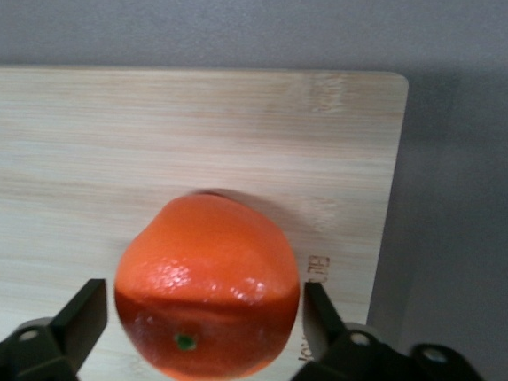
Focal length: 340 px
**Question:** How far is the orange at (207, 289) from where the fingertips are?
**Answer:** 2.1in

